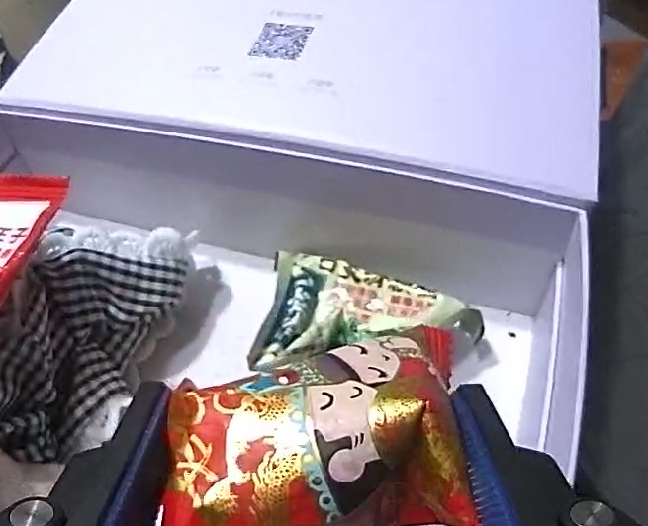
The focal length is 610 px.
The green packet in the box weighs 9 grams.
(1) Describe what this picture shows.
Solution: A gripper holds a shiny red and gold packet with cartoon faces over an open white box containing a green packet and a checked fabric item, with part of another red and white packet at the left edge.
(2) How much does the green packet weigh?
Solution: The green packet weighs 9 grams.
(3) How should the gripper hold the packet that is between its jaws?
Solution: Grip it gently but securely by its sides so the wrapper doesn't burst or the contents get crushed.
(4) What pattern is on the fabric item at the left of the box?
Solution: Black and white checks
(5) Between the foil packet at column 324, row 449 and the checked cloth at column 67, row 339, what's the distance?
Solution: 10.5 cm
